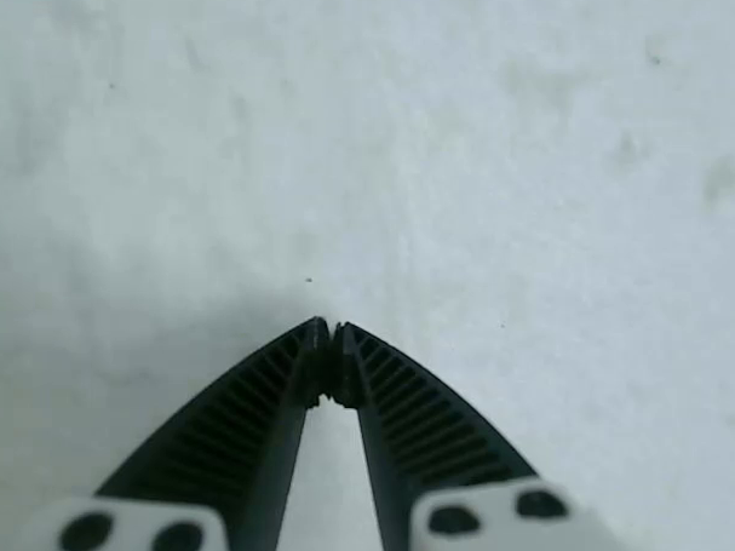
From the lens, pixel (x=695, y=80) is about 0.15 m away.
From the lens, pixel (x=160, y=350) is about 0.12 m away.
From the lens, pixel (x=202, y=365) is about 0.13 m away.
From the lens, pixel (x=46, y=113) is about 0.12 m away.
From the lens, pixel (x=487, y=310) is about 0.14 m away.
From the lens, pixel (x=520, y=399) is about 0.14 m away.
